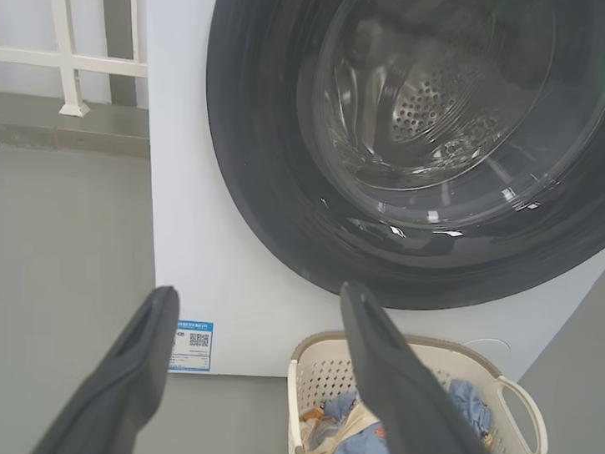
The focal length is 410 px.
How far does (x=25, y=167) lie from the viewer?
972 millimetres

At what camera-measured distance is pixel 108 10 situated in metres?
0.935

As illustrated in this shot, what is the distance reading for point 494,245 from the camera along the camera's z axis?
475 mm

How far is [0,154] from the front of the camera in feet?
3.353

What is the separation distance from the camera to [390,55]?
41.7 cm

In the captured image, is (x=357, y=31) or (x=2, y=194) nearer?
(x=357, y=31)

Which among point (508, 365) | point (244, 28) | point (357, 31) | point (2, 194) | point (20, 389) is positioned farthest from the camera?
point (2, 194)

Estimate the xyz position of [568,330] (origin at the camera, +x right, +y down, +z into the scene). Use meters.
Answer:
(0.524, 0.206, 0.857)

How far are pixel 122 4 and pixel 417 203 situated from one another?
0.859 metres

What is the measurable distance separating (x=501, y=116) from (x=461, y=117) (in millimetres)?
42

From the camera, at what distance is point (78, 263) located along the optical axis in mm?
751

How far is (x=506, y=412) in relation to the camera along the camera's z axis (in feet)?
1.738

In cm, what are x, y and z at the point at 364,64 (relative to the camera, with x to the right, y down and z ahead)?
(6.1, -16.1, 41.7)

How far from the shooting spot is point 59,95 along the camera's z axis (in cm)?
108.4

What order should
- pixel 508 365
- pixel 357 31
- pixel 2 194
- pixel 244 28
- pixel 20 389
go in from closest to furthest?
pixel 244 28 → pixel 357 31 → pixel 20 389 → pixel 508 365 → pixel 2 194

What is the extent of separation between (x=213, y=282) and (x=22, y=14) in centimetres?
91.0

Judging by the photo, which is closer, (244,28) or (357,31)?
(244,28)

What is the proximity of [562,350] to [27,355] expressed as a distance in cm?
91.7

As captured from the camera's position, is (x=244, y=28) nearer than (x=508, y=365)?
Yes

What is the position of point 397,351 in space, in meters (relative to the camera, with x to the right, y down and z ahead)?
(0.019, 0.025, 0.086)

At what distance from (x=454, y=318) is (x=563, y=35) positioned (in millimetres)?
360

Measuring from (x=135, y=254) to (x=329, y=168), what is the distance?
51.2 centimetres

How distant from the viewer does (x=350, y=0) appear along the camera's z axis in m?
0.356
